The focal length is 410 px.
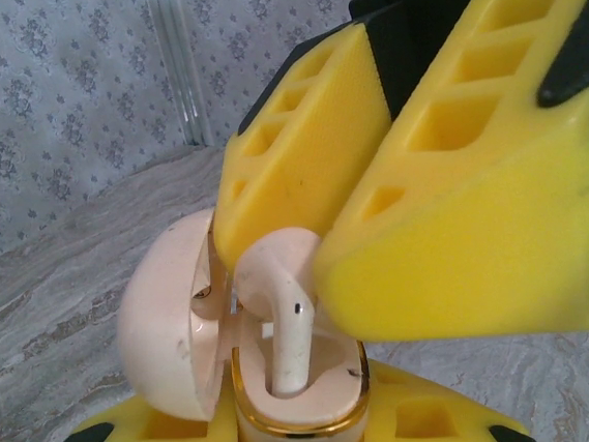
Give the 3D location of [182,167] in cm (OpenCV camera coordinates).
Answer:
(-19.3, -9.3, 70.5)

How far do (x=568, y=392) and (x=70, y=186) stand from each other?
0.67 meters

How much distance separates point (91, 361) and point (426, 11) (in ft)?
1.19

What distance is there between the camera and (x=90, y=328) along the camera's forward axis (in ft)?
1.24

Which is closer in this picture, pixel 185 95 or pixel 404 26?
pixel 404 26

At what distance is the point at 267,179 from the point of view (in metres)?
0.08

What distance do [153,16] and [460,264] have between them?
834mm

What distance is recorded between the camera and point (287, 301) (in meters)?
0.06

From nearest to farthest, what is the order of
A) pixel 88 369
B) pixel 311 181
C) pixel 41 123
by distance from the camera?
pixel 311 181 → pixel 88 369 → pixel 41 123

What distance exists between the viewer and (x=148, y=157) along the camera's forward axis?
0.77 meters

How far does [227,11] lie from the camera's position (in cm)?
71.6

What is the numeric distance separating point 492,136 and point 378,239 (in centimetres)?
1.8

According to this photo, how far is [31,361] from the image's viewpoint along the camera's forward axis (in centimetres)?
35.1

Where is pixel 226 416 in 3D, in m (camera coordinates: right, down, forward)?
(-0.011, 0.032, 0.066)

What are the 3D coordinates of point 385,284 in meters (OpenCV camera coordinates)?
(0.012, 0.008, 0.052)

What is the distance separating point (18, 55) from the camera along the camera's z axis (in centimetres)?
54.4

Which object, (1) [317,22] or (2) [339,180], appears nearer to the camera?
(2) [339,180]

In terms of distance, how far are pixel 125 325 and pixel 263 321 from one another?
0.89 inches

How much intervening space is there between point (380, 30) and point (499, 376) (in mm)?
274

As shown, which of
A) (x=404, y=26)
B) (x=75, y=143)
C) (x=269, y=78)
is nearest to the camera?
(x=404, y=26)

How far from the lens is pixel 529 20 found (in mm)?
64

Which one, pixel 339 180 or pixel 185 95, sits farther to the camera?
pixel 185 95

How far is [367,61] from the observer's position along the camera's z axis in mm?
96
